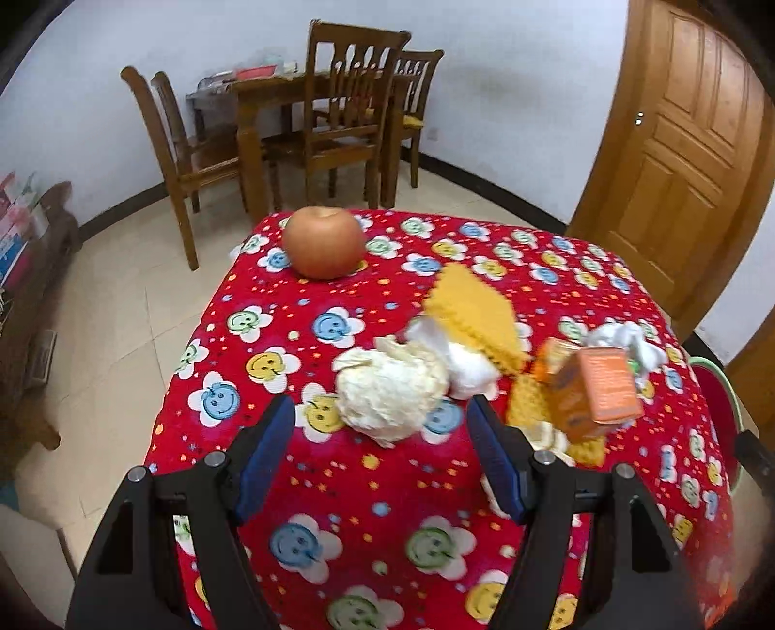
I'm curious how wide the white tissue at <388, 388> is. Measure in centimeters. 5.8 cm or so.
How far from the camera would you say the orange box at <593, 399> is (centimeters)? About 13.2 cm.
